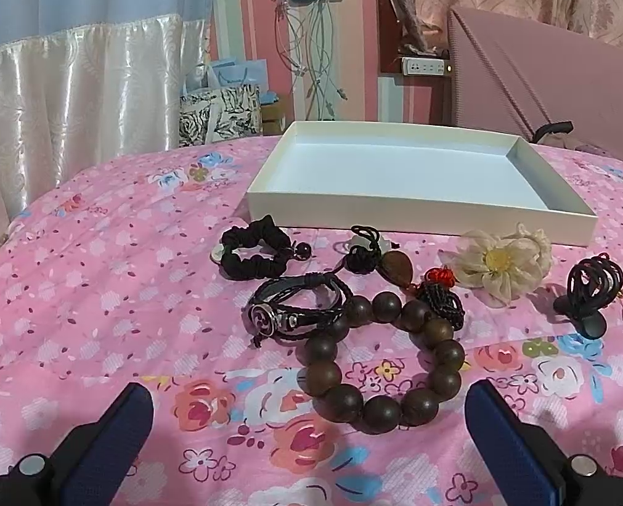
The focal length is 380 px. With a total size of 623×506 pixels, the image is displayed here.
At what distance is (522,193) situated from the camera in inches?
15.19

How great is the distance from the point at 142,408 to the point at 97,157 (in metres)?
0.656

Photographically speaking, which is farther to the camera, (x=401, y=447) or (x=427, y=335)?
(x=427, y=335)

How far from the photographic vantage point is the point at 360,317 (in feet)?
0.743

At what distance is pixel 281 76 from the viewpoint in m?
1.184

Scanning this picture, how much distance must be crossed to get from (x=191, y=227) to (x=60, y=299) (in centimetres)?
13.6

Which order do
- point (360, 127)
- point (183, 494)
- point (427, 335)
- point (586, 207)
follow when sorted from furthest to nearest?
1. point (360, 127)
2. point (586, 207)
3. point (427, 335)
4. point (183, 494)

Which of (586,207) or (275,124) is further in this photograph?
(275,124)

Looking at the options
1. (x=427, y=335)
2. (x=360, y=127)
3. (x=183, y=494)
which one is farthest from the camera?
(x=360, y=127)

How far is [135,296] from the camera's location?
0.856 feet

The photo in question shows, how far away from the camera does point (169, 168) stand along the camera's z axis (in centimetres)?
46.6

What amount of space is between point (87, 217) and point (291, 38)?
1.017m

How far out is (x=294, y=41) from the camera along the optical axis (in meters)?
1.117

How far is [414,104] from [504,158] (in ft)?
2.794

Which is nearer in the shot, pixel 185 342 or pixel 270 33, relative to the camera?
pixel 185 342

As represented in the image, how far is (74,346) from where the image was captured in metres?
0.216

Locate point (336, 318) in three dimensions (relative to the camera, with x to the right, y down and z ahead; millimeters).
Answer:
(14, 38, 219)

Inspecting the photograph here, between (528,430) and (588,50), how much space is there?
1.577 meters

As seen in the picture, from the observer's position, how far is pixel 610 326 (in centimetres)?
21.2

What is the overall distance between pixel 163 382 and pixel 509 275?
0.236m

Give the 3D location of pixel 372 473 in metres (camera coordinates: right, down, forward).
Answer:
(0.028, 0.098, 0.148)

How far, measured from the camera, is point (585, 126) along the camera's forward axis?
1087mm

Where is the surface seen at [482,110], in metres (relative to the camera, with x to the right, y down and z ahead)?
(0.553, -0.473, 1.092)
